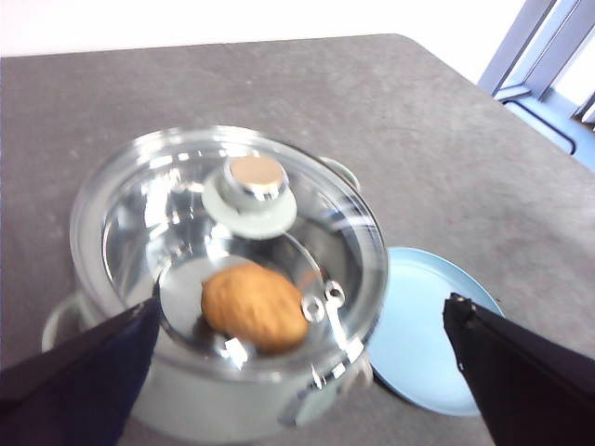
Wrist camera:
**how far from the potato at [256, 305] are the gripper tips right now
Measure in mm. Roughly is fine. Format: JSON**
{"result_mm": 199}

